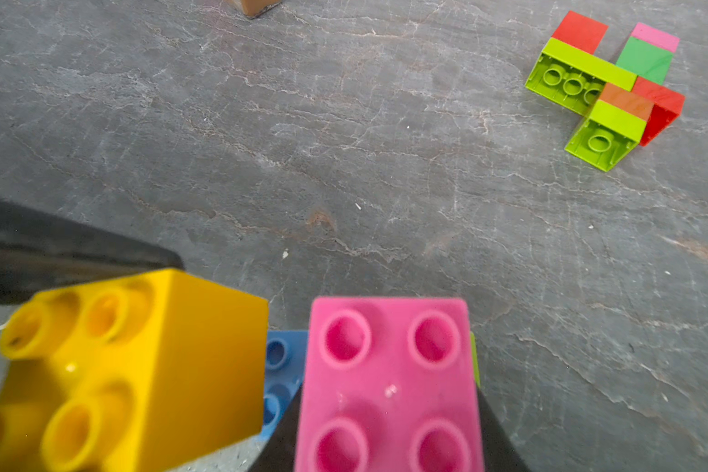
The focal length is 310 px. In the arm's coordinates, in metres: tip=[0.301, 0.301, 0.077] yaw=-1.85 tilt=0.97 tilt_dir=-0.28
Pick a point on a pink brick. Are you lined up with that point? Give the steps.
Pink brick: at (387, 384)
Spot straight below the gripper: (387, 375)
Error right in the image ≈ 0.000 m
Error up in the image ≈ -0.002 m
Image right, in the arm's axes = (cos(yaw), sin(yaw)) = (cos(-1.85), sin(-1.85)) = (-0.276, -0.961)
Image up, in the arm's axes = (-sin(yaw), cos(yaw)) = (0.961, -0.276)
Move = error right × image right + error up × image up = 0.000 × (-0.276, -0.961) + (-0.002) × (0.961, -0.276) = (-0.002, 0.001) m
Target = tip + move = (0.301, 0.301) + (-0.002, 0.001) = (0.299, 0.302) m
Length of the move = √((-0.002)² + 0.001²) = 0.002 m
Lined up (within 0.02 m)? 0.002 < 0.02, so yes
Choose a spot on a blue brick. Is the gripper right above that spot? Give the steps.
Blue brick: at (281, 369)
Spot straight below the gripper: (387, 375)
Error right in the image ≈ -0.036 m
Error up in the image ≈ 0.002 m
Image right, in the arm's axes = (cos(yaw), sin(yaw)) = (cos(-1.85), sin(-1.85)) = (-0.276, -0.961)
Image up, in the arm's axes = (-sin(yaw), cos(yaw)) = (0.961, -0.276)
Move = error right × image right + error up × image up = -0.036 × (-0.276, -0.961) + 0.002 × (0.961, -0.276) = (0.012, 0.034) m
Target = tip + move = (0.301, 0.301) + (0.012, 0.034) = (0.313, 0.335) m
Length of the move = √(0.012² + 0.034²) = 0.036 m
Lined up (within 0.02 m)? 0.036 ≥ 0.02, so no
